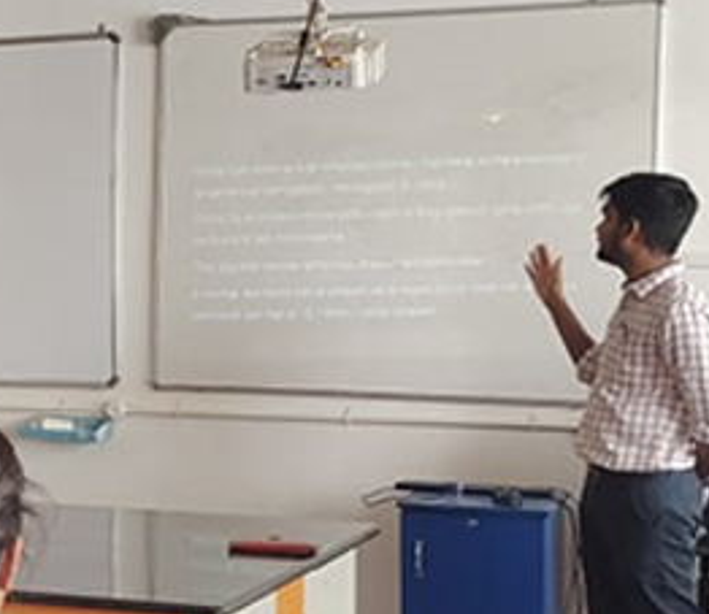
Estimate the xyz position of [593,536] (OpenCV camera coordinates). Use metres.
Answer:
(0.60, 0.58, 3.92)

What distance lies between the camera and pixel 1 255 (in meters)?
5.04

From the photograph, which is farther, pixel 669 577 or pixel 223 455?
pixel 223 455

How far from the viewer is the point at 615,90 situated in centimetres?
452

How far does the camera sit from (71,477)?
16.4 ft

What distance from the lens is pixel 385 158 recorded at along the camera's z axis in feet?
15.5

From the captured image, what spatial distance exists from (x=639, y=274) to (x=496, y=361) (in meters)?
0.86

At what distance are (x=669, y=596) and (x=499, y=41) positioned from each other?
173 cm

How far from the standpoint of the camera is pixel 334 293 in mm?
4775

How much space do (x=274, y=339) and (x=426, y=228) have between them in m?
0.59

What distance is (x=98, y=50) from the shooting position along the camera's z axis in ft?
16.2

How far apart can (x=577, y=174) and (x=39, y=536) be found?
238 centimetres

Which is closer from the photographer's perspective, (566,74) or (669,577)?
(669,577)

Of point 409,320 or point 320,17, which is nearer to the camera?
point 320,17

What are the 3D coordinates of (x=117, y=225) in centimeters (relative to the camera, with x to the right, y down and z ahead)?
(-77, -26, 494)

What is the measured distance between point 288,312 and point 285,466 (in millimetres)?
486

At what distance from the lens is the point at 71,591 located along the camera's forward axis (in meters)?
2.43

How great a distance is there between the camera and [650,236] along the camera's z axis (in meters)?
3.82

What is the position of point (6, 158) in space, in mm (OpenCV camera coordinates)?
(-1156, -495, 5034)

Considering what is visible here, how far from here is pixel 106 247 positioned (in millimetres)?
4939

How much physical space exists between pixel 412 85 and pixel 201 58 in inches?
27.2
